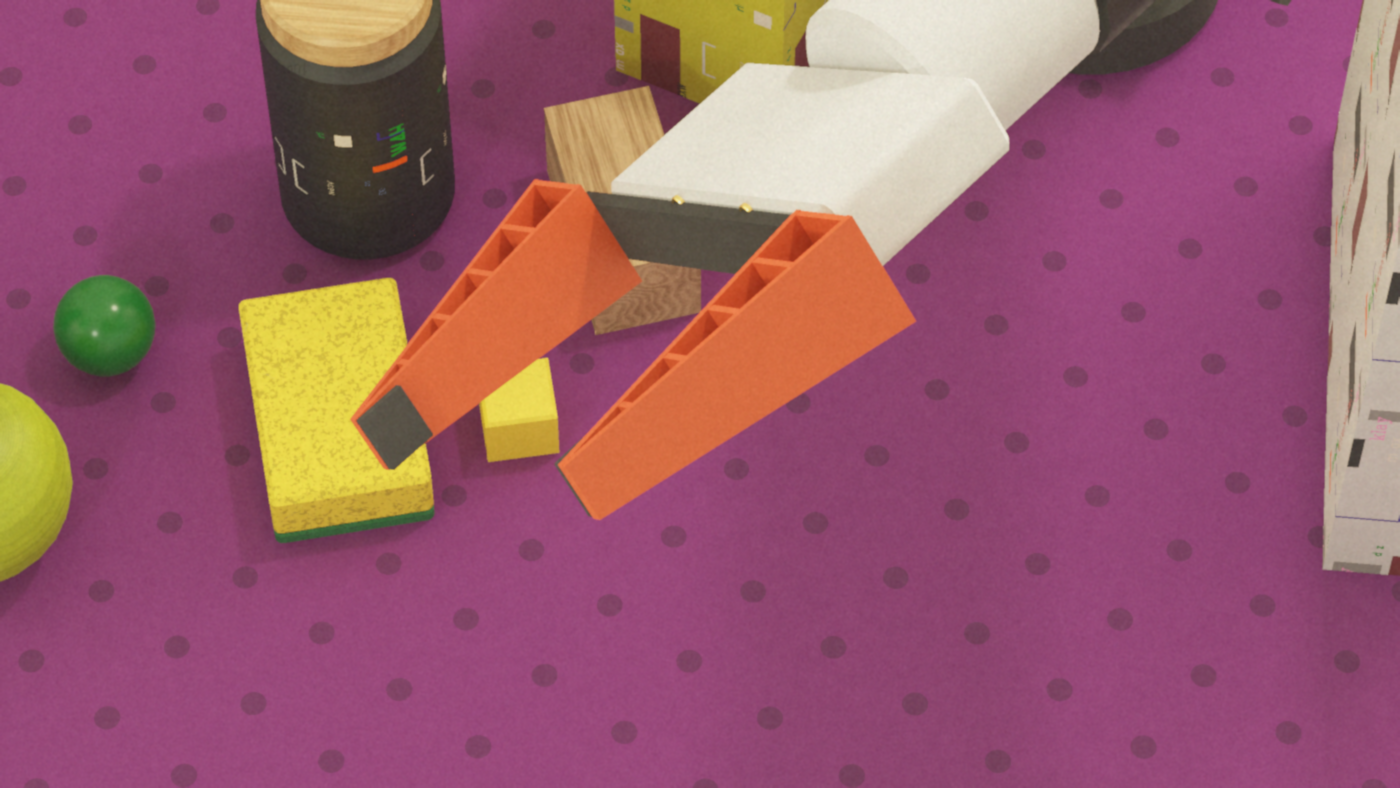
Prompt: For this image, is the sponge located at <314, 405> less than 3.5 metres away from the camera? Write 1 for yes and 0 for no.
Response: 1

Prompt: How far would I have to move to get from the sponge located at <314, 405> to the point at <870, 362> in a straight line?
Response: 0.20 metres.

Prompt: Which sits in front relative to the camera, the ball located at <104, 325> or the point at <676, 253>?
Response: The point at <676, 253>.

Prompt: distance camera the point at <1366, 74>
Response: 1.56 metres.

